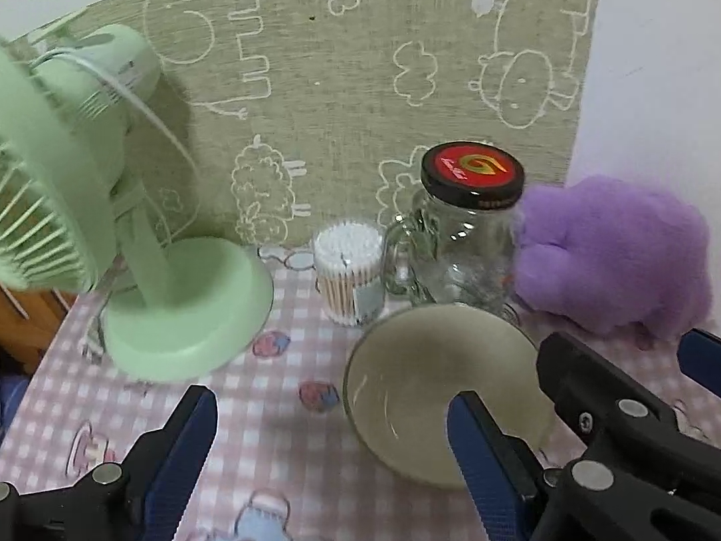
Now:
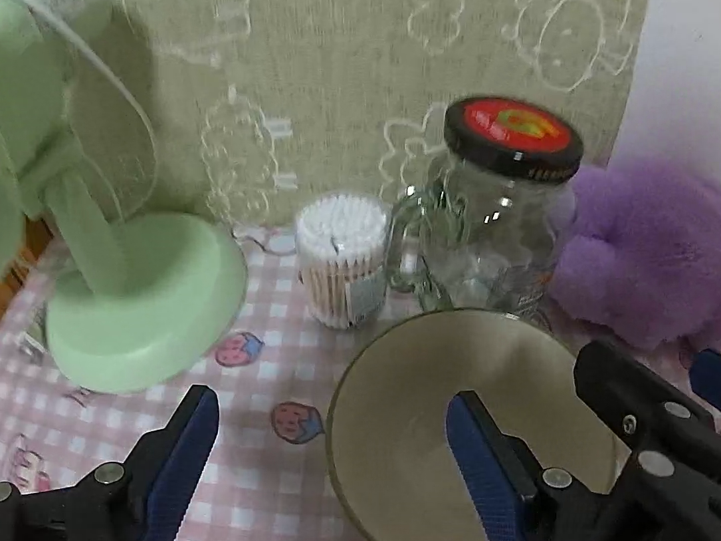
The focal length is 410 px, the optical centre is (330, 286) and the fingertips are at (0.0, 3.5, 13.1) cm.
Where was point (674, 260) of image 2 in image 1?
[617, 259]
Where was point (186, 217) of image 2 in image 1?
[218, 240]
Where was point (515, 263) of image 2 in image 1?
[479, 269]
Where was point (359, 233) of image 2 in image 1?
[362, 250]
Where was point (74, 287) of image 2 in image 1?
[131, 300]
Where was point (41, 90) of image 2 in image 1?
[112, 143]
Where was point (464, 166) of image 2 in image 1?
[435, 201]
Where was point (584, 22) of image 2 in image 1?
[535, 71]
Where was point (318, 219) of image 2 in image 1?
[330, 241]
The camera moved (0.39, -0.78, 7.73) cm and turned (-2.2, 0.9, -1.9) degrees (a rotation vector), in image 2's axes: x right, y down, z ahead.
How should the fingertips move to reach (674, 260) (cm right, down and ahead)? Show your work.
Same point in image 1: (617, 259)
Lens distortion: too large to triangulate
Estimated depth ~ 20.1 cm
Right of the camera ~ 23.0 cm
Down from the camera ~ -1.7 cm
From the fingertips = (right, down, depth) - fingertips = (23.0, -1.7, 20.1) - (0.0, 3.5, 13.1) = (23.0, -5.2, 7.0) cm
Would the fingertips close on that exact spot? no
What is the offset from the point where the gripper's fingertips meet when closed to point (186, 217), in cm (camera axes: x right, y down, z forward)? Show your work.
Same point in image 1: (218, 240)
Lens distortion: too large to triangulate
Estimated depth ~ 32.9 cm
Right of the camera ~ -12.2 cm
Down from the camera ~ -5.8 cm
From the fingertips = (right, down, depth) - fingertips = (-12.2, -5.8, 32.9) - (0.0, 3.5, 13.1) = (-12.2, -9.3, 19.8) cm
Would the fingertips close on that exact spot? no
